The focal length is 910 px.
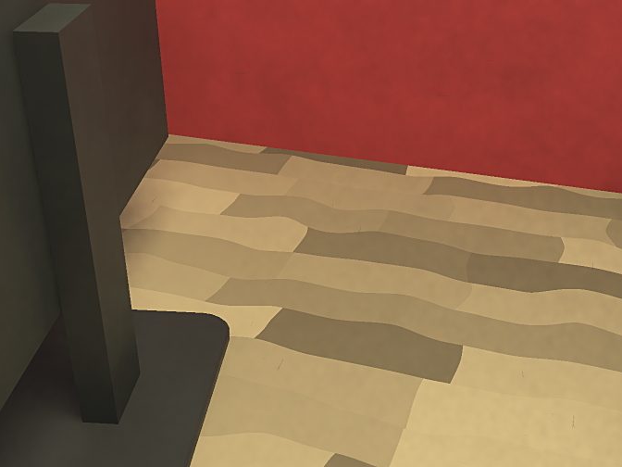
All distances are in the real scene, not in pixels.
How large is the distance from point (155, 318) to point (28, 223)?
22.0 cm

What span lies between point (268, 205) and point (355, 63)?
0.591ft

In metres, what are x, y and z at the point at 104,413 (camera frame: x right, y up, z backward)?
(-0.139, -0.121, -0.613)

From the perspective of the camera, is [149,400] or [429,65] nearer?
[149,400]

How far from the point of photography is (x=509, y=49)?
0.894m

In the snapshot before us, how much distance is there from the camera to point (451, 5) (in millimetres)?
893

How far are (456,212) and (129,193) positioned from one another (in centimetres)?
34.2

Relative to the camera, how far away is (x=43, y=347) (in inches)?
27.34

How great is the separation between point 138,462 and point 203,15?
555 millimetres

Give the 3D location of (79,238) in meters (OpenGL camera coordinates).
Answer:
(-0.139, -0.003, -0.547)

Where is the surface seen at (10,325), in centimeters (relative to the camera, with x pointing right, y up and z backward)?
(-16.5, -5.1, -50.3)

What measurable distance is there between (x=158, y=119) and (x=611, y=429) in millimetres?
442

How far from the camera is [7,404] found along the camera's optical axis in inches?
25.07

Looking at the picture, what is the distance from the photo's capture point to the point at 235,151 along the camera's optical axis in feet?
3.375

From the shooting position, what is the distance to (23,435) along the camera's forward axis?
609 mm

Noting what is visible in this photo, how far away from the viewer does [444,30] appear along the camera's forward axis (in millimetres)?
907

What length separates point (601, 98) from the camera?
0.888m

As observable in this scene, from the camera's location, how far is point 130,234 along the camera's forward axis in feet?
2.835

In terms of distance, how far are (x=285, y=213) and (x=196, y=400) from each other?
11.80 inches
